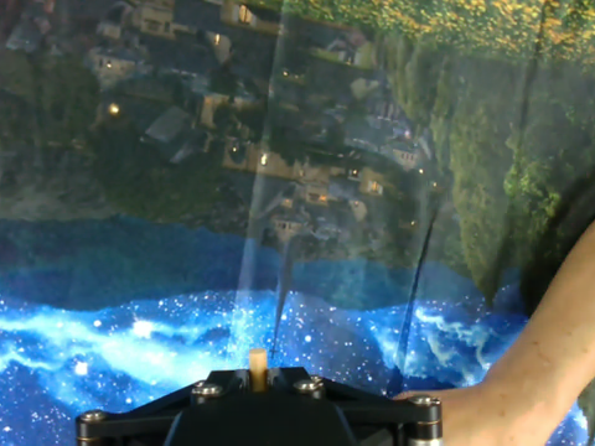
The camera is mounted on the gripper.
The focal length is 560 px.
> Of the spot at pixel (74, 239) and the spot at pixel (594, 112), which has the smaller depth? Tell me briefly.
The spot at pixel (74, 239), by the look of it.
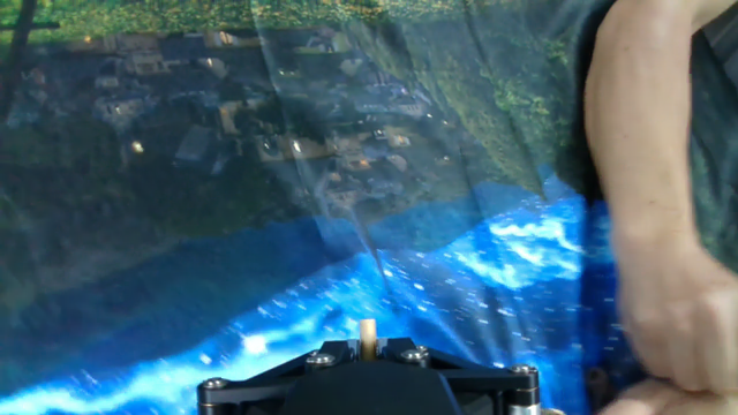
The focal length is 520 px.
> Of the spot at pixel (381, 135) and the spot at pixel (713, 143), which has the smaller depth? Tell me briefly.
The spot at pixel (381, 135), by the look of it.
